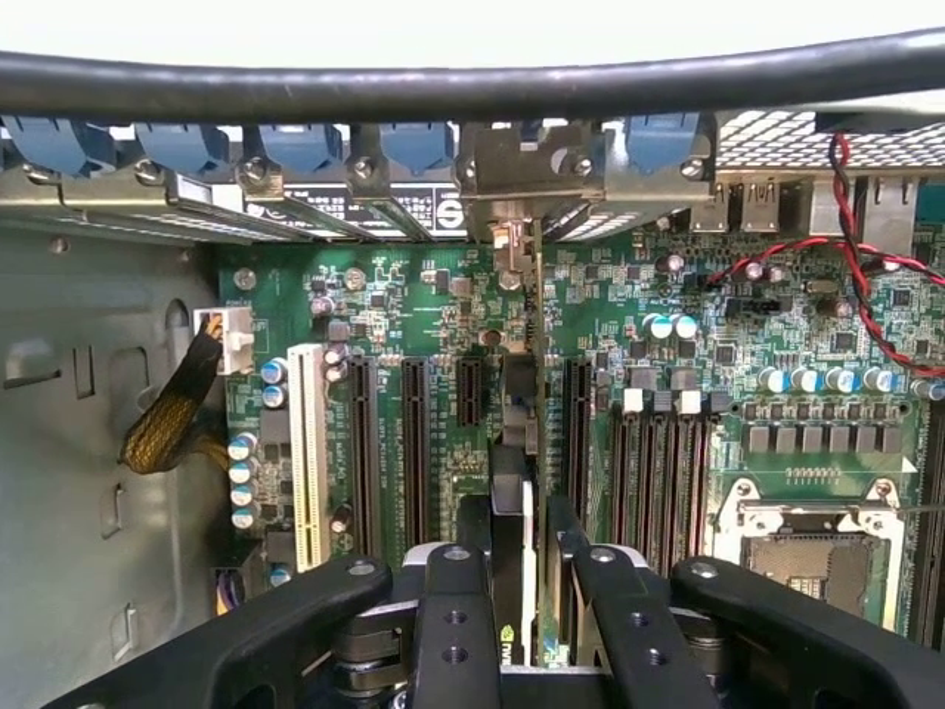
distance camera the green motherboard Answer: 22.4 cm
